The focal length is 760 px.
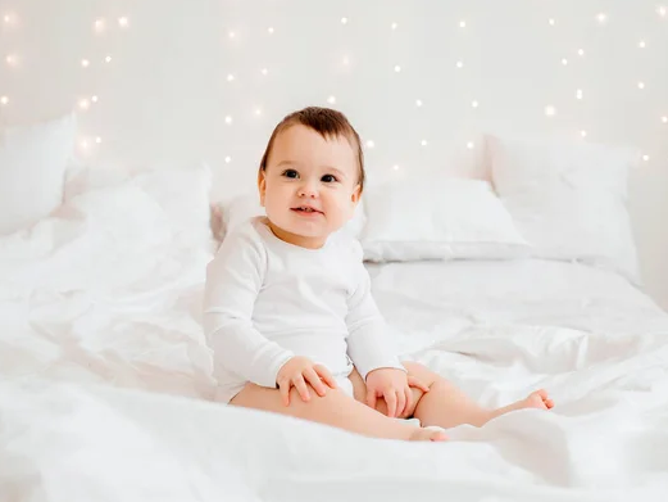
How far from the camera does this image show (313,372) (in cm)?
98

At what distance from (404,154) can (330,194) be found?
1.52 m

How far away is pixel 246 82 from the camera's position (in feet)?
8.26

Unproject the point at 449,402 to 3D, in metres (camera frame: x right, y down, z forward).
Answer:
(0.16, 0.21, 1.07)

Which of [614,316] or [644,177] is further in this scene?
[644,177]

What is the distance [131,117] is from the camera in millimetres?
2475

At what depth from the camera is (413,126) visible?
8.55 feet

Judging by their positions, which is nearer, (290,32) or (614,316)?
(614,316)

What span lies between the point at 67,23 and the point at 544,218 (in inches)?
64.9

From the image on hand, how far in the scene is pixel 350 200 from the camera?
119 centimetres

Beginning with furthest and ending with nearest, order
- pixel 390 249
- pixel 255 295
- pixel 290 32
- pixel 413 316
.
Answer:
pixel 290 32 → pixel 390 249 → pixel 413 316 → pixel 255 295

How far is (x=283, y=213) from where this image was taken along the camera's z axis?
1131 mm

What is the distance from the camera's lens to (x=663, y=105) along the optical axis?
8.83 ft

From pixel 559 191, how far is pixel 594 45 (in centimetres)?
60

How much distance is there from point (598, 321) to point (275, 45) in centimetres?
141

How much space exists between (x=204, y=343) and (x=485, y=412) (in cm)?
61

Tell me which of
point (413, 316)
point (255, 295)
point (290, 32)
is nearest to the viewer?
point (255, 295)

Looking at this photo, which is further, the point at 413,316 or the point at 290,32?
the point at 290,32

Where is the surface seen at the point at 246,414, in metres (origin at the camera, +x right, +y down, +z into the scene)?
(-0.09, 0.16, 0.76)

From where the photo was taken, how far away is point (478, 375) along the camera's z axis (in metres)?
1.28

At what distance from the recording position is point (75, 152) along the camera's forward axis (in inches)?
96.9

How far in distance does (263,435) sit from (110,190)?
58.2 inches

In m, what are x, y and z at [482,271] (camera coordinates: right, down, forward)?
(0.42, 0.06, 2.12)
